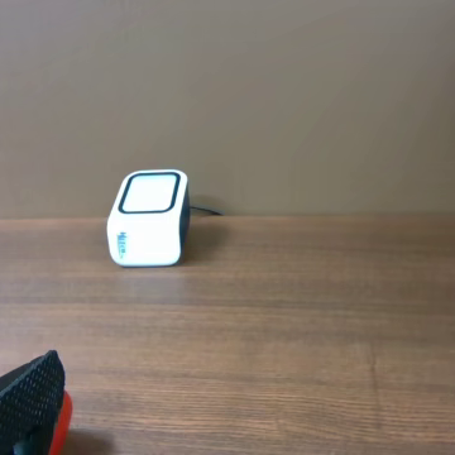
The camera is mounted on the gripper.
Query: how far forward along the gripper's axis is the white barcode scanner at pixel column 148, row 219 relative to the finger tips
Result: 0.380 m
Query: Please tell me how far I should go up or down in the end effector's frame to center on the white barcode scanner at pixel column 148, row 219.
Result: 0.126 m down
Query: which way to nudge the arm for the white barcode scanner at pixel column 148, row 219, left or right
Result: Left
